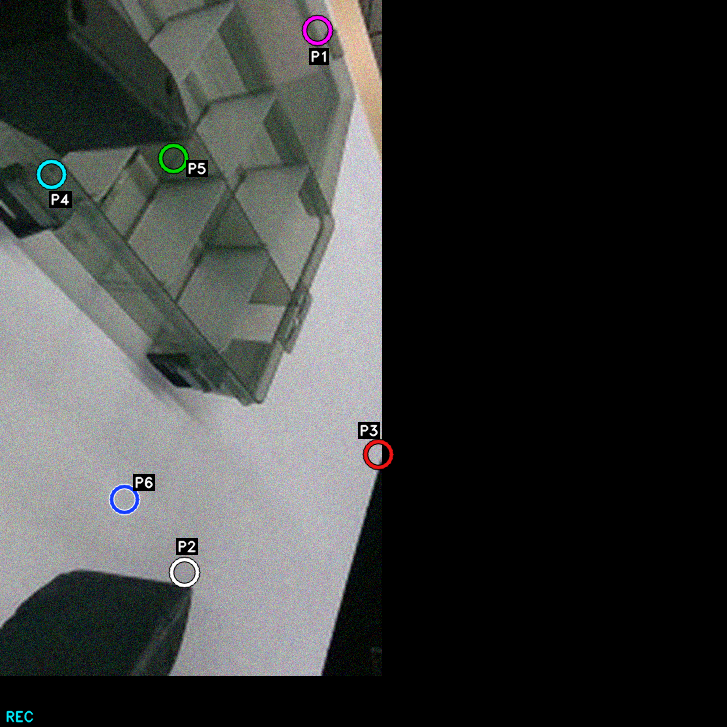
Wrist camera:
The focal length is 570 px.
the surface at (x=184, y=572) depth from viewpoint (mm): 324
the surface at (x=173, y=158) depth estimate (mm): 257
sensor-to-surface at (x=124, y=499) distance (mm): 280
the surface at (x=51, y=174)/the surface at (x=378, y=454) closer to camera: surface at (x=51, y=174)
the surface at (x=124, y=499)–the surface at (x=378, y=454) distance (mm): 347
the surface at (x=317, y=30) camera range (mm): 382
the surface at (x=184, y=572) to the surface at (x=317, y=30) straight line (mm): 361
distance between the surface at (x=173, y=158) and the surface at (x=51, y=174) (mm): 86
